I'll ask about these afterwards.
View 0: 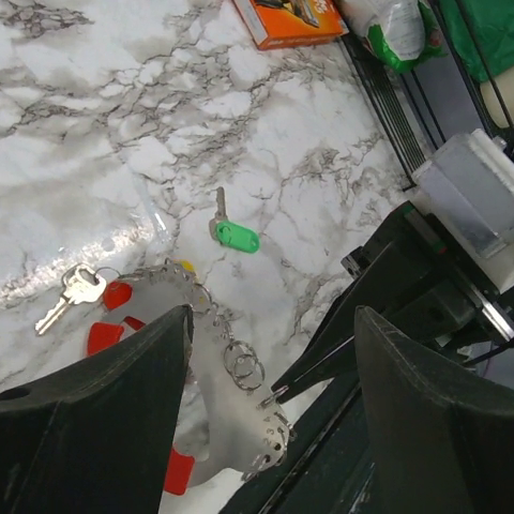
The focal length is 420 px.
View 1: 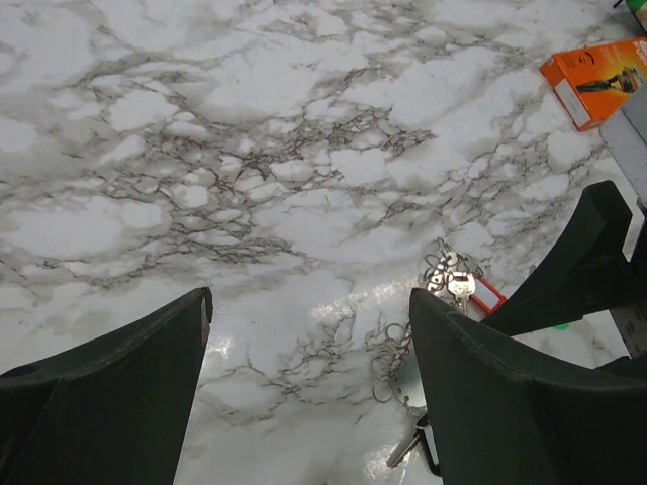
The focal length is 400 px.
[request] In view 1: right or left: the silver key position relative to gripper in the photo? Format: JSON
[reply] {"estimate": "right"}
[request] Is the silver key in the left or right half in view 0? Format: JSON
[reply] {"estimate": "left"}
